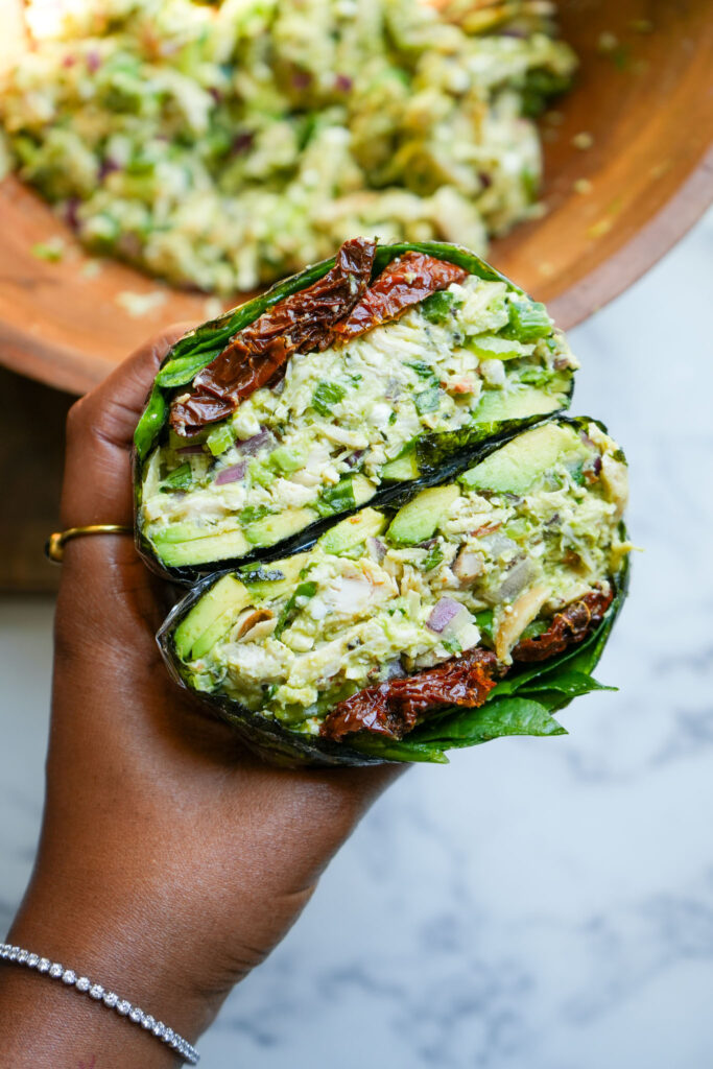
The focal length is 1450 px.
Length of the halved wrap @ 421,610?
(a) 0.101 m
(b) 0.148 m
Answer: (a)
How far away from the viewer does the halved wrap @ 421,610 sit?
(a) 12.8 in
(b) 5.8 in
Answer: (a)
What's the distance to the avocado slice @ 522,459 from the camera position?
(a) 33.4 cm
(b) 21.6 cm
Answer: (a)
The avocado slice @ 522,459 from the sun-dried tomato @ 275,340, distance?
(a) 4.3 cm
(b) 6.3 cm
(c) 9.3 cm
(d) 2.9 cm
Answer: (b)
